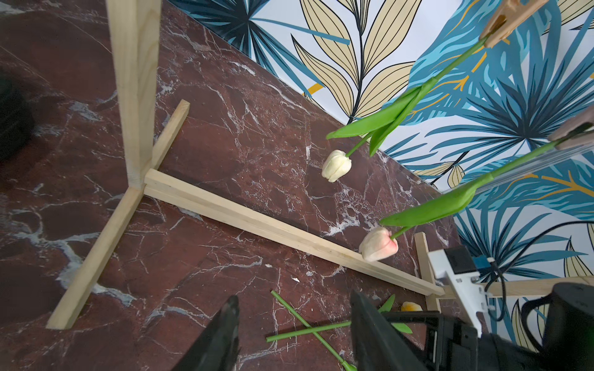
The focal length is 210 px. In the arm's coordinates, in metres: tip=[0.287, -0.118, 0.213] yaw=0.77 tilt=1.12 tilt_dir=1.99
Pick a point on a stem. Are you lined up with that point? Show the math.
Stem: at (333, 326)
Going straight down, the gripper lands at: (193, 311)
Gap right in the picture ~ 0.205 m
Gap up in the picture ~ -0.017 m
Picture right, in the arm's axes = (cos(yaw), sin(yaw)) = (cos(0.77), sin(0.77)) = (0.718, 0.696)
Picture up, in the arm's axes = (-sin(yaw), cos(yaw)) = (-0.696, 0.718)
Move = gap right * picture right + gap up * picture up = 0.205 * (0.718, 0.696) + (-0.017) * (-0.696, 0.718) = (0.159, 0.130) m
Target = tip + move = (0.287, -0.118) + (0.159, 0.130) = (0.446, 0.012) m
Distance to move = sqrt(0.159**2 + 0.130**2) = 0.205 m
Lined up (within 0.02 m)? 0.205 >= 0.02, so no
